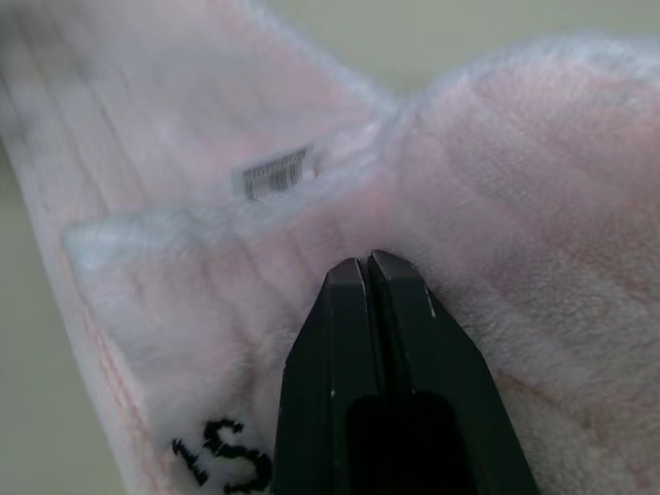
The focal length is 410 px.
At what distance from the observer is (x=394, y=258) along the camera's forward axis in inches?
3.47

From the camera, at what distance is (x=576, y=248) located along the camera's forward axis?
79mm

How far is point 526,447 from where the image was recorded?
0.229ft

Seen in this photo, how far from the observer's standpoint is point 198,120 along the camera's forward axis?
137 mm

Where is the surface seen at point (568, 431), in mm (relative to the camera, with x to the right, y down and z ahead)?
(40, 30, 67)

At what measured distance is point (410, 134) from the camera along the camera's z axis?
3.99 inches

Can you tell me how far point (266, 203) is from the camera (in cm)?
10.6

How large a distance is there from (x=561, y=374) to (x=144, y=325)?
0.082 m

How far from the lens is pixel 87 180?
0.399 feet

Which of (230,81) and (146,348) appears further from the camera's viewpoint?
(230,81)

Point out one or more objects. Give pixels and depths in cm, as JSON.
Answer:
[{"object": "small barcode label", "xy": [275, 170], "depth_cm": 11.3}]

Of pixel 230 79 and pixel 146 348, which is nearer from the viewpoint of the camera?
pixel 146 348

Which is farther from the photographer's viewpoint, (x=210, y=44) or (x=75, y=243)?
(x=210, y=44)

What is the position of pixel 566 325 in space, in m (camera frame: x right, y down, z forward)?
(0.042, 0.014, 0.071)

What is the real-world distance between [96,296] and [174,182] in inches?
1.55

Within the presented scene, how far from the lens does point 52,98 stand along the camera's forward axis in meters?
0.155

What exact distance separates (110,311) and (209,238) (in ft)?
0.090

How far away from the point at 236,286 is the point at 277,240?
0.049 ft
